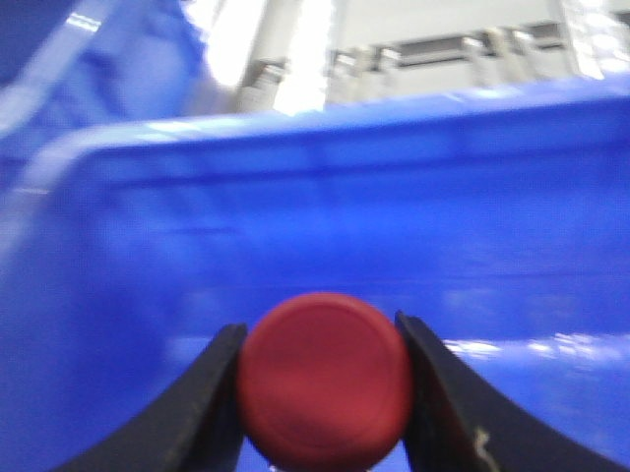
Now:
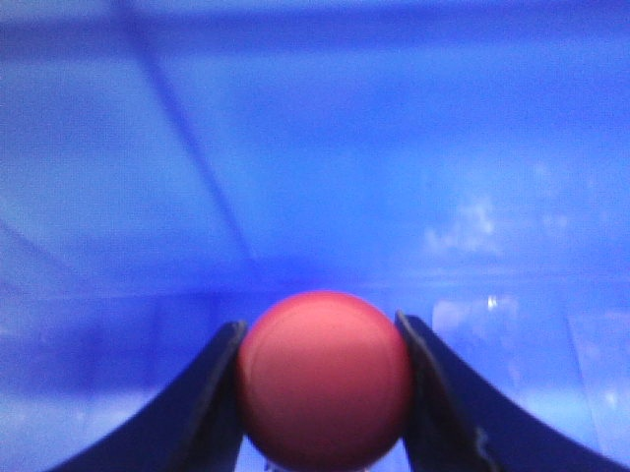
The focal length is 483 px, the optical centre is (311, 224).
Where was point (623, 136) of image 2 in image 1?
[500, 201]
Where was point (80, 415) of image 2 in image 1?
hidden
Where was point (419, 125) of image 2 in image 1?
[414, 199]
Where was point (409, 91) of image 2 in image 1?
[407, 187]
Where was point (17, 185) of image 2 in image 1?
[262, 226]
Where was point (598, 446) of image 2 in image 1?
[542, 371]
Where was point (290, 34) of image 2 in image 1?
[364, 172]
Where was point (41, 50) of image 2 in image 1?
[289, 179]
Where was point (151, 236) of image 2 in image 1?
[307, 253]
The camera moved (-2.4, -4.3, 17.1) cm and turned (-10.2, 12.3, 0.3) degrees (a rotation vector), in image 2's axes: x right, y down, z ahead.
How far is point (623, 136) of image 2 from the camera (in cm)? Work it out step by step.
Same point in image 1: (500, 201)
Lens distortion: small
Without the rotation = (500, 201) rotated by (10.2, -12.3, -0.3) degrees = (391, 116)
Shift in x = 391 − 623 = -232 px
Pixels from centre = 391 − 311 = 80 px
Depth = (focal length × move right − pixels from centre × move ahead) / shift = (483 × (-2.4) − 80 × 17.1) / (-232) = (-1159.2 − 1368) / (-232) = -2527.2 / (-232) = 10.9 cm
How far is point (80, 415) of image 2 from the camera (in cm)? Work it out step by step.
Same point in image 1: hidden, so can't triangulate
Depth ≈ 17.4 cm
